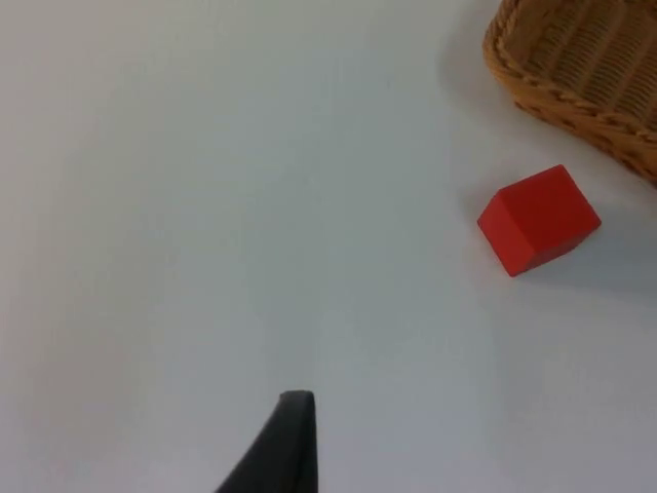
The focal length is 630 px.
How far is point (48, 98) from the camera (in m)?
0.463
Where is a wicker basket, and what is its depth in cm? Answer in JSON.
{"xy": [576, 61], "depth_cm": 48.5}
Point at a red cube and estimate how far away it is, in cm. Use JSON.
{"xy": [537, 218], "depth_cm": 39.3}
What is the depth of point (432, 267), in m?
0.429
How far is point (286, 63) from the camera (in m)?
0.488
